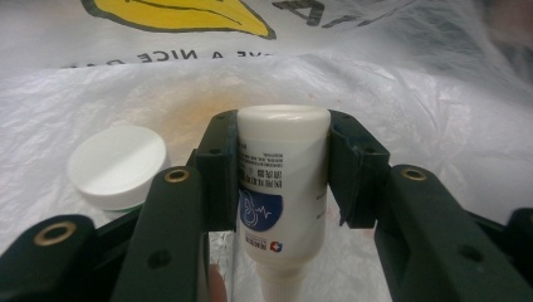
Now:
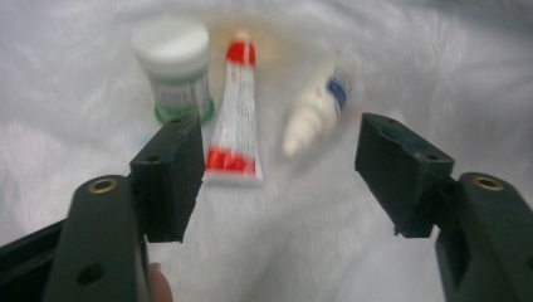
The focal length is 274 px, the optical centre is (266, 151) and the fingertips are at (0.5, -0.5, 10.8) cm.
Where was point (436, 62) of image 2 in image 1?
[439, 140]
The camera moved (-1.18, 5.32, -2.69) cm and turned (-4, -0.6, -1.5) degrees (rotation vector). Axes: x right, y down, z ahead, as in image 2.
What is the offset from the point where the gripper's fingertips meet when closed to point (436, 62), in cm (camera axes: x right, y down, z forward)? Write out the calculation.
In image 1: (439, 140)
Lens distortion: small
With the camera's turn undone = (439, 140) rotated by (4, 0.6, 1.5) degrees = (444, 125)
Parallax in y = 125 - 62 = 63 px
Pixels from centre = 125 - 151 = -26 px
Depth = (focal length * move down - pixels from centre * move ahead) / parallax = (274 * 5.32 - (-26) * (-2.69)) / 63 = (1457.68 - 69.94) / 63 = 1387.74 / 63 = 22.0 cm
Right of the camera ~ 13.8 cm
Down from the camera ~ -7.3 cm
Offset = (right, down, depth) - fingertips = (13.8, -7.3, 22.0) - (0.5, -0.5, 10.8) = (13.3, -6.8, 11.2) cm
Is that point where the fingertips would close? no
